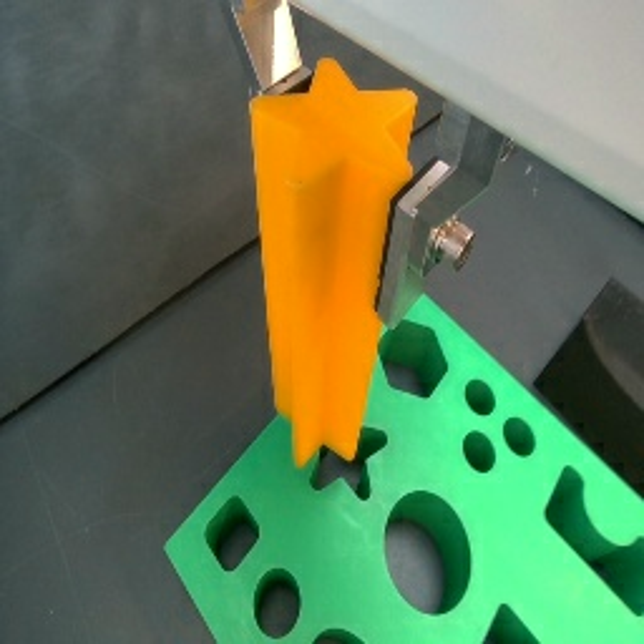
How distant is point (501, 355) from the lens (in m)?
0.355

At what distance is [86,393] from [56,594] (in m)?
0.112

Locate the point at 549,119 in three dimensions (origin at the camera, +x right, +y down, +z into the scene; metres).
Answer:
(0.041, -0.027, 0.067)

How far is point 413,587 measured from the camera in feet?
0.869

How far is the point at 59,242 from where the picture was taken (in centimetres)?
30.9

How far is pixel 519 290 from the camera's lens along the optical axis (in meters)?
0.390

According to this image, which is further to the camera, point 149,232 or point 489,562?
point 149,232

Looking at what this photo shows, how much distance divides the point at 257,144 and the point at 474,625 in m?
0.220

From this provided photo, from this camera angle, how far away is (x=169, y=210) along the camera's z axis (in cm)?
34.9

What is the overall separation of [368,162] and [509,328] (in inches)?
12.22

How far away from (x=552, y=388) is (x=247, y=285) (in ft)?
0.905

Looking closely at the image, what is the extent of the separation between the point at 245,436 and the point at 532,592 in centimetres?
20.5

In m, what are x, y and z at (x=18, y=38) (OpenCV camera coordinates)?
(-0.215, -0.156, 0.284)

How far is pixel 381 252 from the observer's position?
4.77 inches

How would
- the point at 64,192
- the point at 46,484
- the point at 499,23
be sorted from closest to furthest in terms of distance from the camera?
the point at 499,23, the point at 46,484, the point at 64,192

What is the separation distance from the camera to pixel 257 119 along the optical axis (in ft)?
0.391

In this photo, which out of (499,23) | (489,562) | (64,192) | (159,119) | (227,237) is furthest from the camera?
(227,237)

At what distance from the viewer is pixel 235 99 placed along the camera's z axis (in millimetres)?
365

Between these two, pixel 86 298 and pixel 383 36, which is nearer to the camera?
pixel 383 36

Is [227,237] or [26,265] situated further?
[227,237]

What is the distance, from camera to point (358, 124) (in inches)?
4.68

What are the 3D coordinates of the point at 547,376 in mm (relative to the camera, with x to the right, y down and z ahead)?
(195, 32, 327)

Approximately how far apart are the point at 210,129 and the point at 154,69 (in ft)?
0.184
